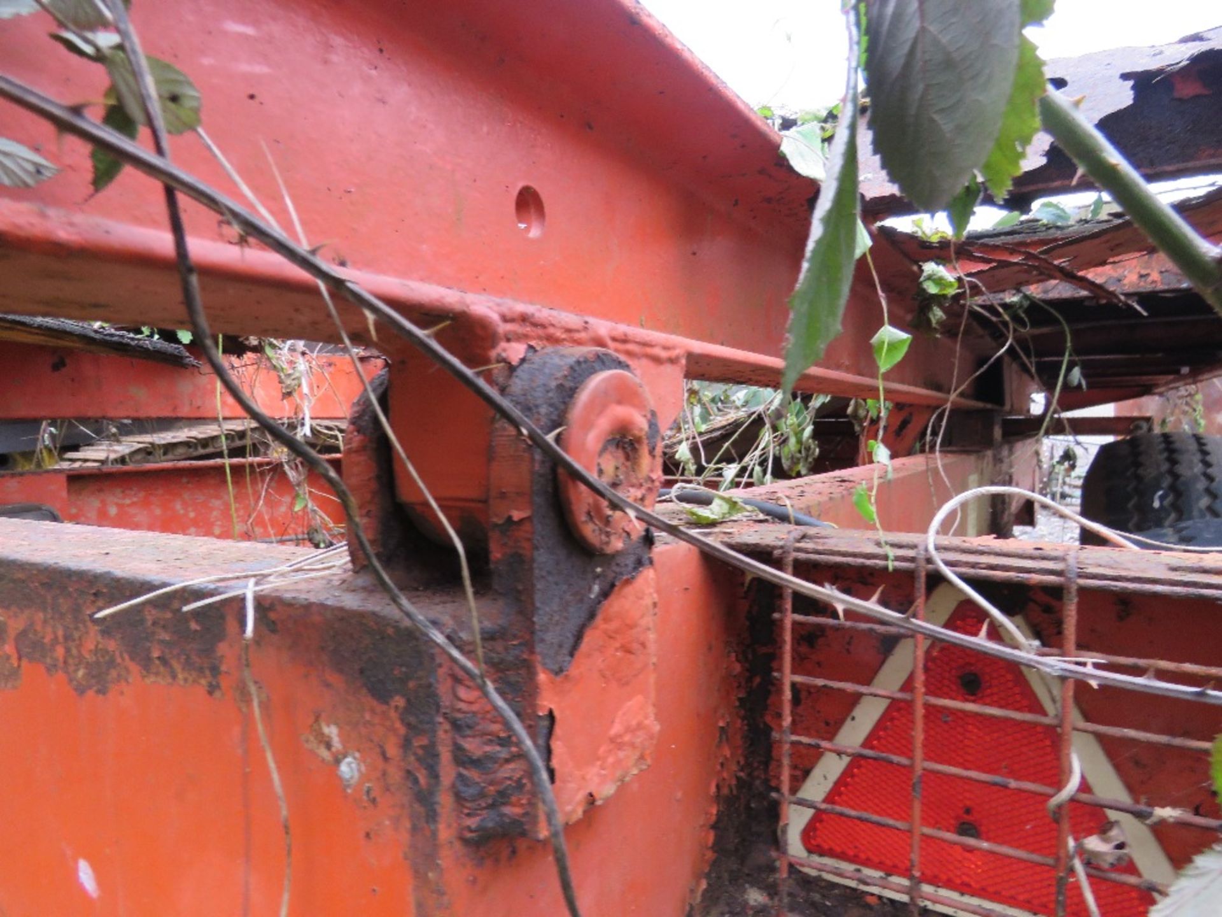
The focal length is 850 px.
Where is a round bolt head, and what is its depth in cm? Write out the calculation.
Location: (610, 458)
Edges: (603, 553), (615, 369)
Apparent size = sqrt((615 - 603)^2 + (553 - 369)^2) = 184 px
Physical size: about 8.1 cm
Distance from the camera = focal length * physical size / apparent size = 850 * 8.1 / 184 = 37.4 cm
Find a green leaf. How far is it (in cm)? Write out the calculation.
Location: (827, 247)
Edges: (791, 389), (855, 32)
Apparent size = sqrt((855 - 791)^2 + (389 - 32)^2) = 363 px
Physical size: about 7.4 cm
Distance from the camera = focal length * physical size / apparent size = 850 * 7.4 / 363 = 17.3 cm
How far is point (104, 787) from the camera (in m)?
0.467
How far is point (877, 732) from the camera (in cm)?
56.2
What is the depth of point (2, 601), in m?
0.522
